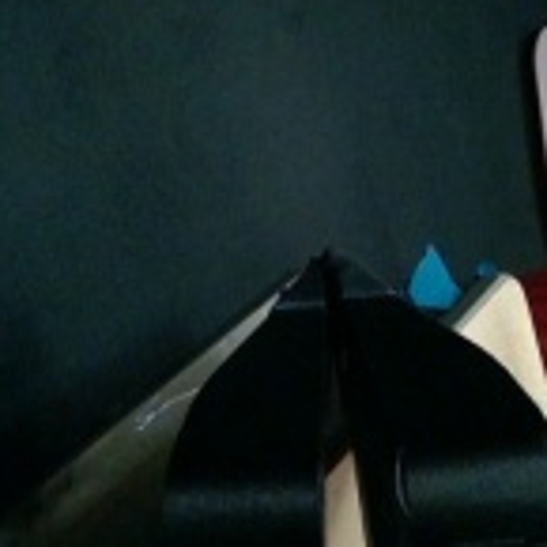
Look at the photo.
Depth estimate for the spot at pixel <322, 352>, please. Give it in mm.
102 millimetres.

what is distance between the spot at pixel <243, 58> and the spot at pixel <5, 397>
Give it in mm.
121 millimetres.

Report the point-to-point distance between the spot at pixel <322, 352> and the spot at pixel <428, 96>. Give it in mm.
203 millimetres.

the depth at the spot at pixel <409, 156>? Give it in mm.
273 millimetres.

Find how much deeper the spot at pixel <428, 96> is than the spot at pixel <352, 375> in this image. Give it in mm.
168 millimetres.

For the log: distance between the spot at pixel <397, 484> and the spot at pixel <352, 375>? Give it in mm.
35 millimetres.

